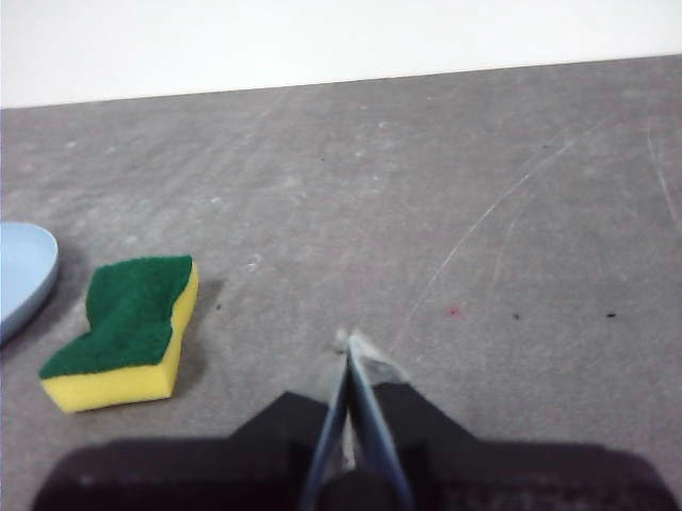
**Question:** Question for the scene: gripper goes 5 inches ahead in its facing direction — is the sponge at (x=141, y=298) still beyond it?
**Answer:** Yes

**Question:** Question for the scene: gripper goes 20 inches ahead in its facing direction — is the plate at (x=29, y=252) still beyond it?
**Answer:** No

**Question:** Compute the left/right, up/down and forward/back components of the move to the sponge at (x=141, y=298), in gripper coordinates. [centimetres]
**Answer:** Left: 12.8 centimetres, down: 6.1 centimetres, forward: 15.2 centimetres

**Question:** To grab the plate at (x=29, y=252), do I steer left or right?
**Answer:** Left

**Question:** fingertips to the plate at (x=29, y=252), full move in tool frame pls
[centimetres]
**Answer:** Left: 26.6 centimetres, down: 7.2 centimetres, forward: 26.1 centimetres

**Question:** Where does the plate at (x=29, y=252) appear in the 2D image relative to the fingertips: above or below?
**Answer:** Above

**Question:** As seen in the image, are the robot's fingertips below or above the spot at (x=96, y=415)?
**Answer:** Above

